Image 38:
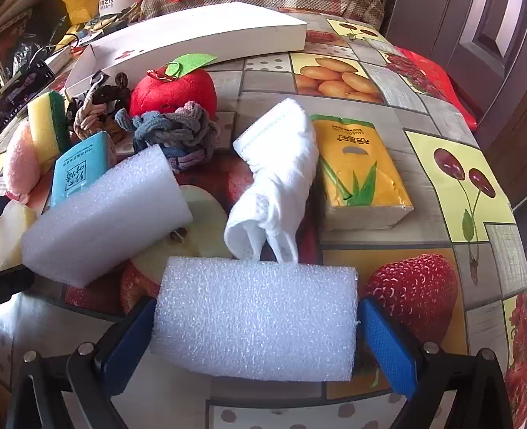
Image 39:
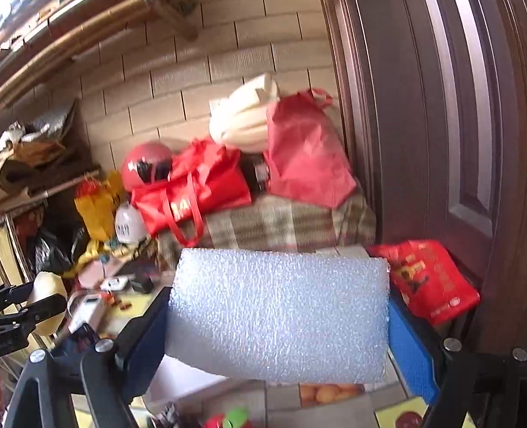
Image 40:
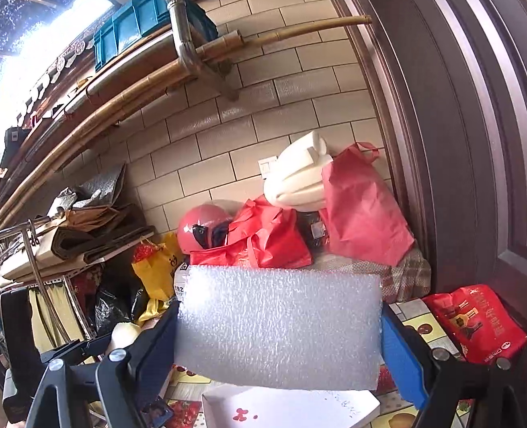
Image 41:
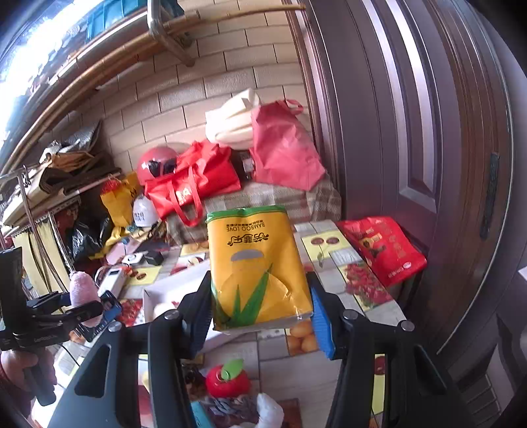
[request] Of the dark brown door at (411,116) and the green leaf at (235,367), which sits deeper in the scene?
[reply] The dark brown door.
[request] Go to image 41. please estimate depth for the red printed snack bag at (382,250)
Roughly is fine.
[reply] About 635 millimetres.
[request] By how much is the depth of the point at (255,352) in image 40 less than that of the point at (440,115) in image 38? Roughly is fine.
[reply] 118 millimetres.
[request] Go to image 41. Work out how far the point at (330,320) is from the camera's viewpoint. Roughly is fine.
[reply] About 74 millimetres.
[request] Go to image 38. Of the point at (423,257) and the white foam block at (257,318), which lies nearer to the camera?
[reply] The white foam block at (257,318).
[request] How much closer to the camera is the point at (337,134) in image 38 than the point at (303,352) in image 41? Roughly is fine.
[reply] 170 millimetres.
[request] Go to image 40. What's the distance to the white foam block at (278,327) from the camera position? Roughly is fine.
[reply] About 98 millimetres.
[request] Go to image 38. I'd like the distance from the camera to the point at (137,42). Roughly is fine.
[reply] About 319 millimetres.
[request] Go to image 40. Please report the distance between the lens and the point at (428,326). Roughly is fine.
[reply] About 471 millimetres.
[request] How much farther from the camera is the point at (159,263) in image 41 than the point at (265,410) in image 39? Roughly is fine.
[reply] 322 millimetres.
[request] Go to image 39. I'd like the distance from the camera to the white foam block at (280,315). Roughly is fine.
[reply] About 100 millimetres.
